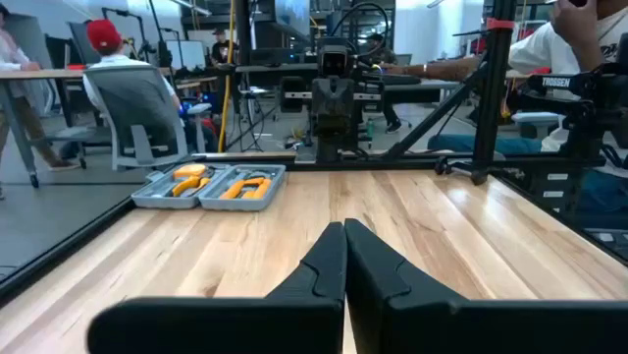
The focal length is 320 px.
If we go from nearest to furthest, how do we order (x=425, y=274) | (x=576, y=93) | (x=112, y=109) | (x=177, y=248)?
(x=425, y=274) → (x=177, y=248) → (x=576, y=93) → (x=112, y=109)

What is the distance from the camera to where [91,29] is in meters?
1.76

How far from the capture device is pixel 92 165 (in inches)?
122.40

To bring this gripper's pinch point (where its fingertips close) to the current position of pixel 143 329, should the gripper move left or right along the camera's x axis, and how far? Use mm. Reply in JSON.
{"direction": "left", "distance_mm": 29}

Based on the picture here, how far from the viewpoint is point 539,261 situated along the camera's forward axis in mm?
415

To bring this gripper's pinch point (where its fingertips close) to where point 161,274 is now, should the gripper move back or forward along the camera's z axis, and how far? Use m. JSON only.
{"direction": "forward", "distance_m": 0.298}

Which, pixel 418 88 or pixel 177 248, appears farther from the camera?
pixel 418 88

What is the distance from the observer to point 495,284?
1.231 feet

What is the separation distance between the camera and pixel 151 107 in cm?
177.6

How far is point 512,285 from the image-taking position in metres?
0.37

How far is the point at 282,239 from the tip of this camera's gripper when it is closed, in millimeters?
385

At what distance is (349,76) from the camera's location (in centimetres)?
60.9

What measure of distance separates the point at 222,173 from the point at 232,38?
2.231 ft

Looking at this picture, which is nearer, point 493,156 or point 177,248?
point 177,248

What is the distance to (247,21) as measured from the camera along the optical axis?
1.07 meters

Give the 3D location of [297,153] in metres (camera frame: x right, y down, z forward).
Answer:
(-0.049, -0.067, 0.823)

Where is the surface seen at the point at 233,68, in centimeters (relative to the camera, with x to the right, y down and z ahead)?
(-28.4, -37.9, 107.7)

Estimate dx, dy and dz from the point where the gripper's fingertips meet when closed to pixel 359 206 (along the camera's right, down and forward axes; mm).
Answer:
(68, 30, 467)

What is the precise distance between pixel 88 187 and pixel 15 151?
3.632 ft

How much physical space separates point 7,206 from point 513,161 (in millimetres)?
3160

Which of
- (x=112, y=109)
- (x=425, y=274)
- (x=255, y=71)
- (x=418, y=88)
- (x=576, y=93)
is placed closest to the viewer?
(x=425, y=274)

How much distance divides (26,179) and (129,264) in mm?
3294

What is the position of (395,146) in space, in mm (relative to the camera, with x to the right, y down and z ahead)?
(192, -82, 768)

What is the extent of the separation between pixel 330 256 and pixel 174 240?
0.47 metres

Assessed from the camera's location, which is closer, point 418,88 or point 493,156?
point 493,156

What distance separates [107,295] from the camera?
1.223 ft

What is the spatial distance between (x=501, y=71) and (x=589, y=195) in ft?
1.50
